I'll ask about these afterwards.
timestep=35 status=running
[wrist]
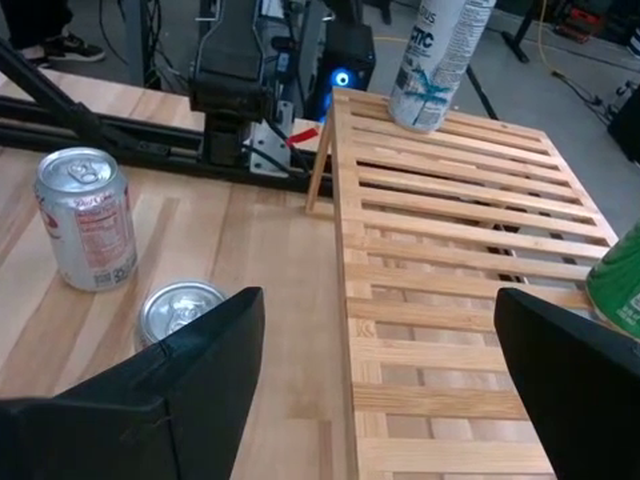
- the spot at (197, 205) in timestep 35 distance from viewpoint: 52 centimetres
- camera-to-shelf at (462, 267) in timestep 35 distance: 30 centimetres
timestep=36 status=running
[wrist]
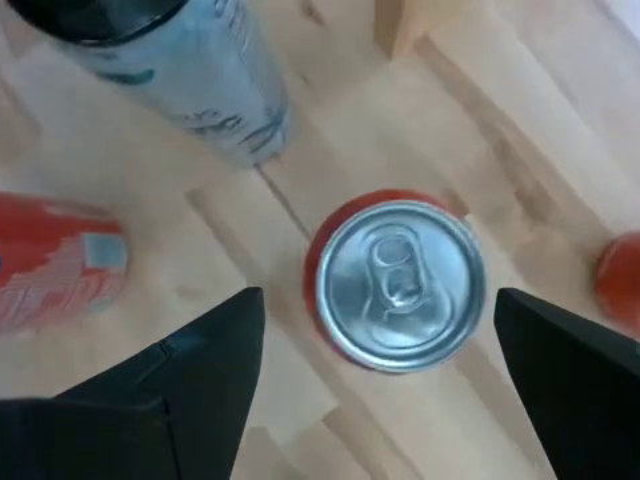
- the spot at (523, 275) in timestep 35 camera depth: 30 centimetres
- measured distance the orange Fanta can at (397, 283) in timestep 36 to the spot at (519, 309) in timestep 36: 5 centimetres
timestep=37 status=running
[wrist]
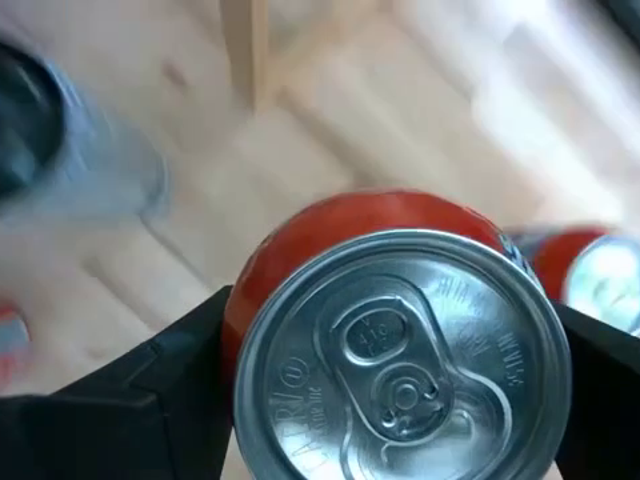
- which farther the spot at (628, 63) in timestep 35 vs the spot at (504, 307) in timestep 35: the spot at (628, 63) in timestep 35
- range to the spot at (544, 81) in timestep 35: 373 centimetres
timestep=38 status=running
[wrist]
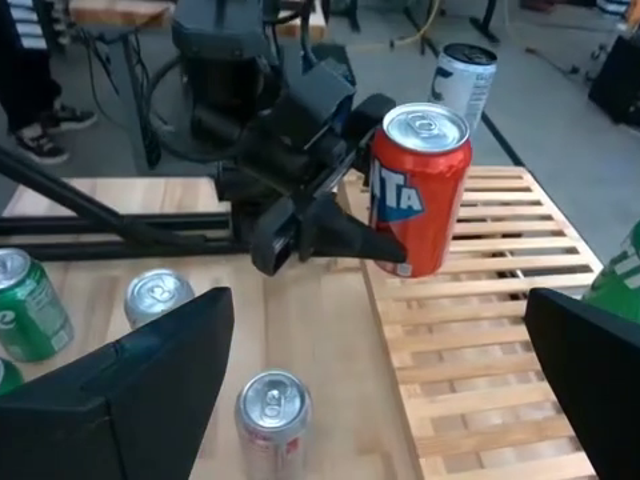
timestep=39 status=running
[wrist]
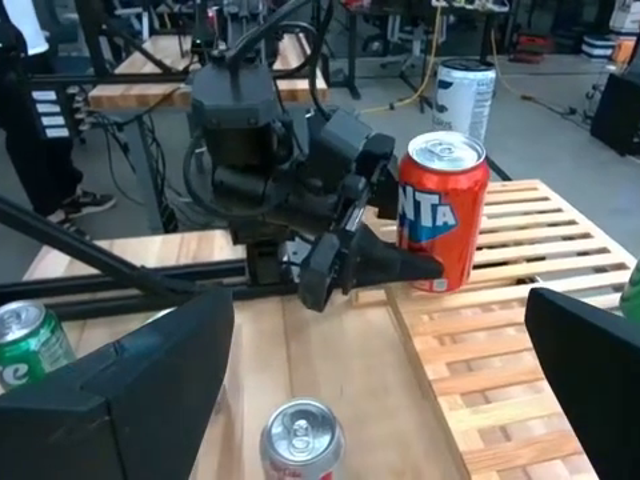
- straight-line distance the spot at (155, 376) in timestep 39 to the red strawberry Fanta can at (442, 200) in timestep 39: 26 centimetres
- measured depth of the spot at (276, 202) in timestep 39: 36 centimetres
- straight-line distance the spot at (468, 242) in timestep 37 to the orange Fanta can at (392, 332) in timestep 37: 2 centimetres
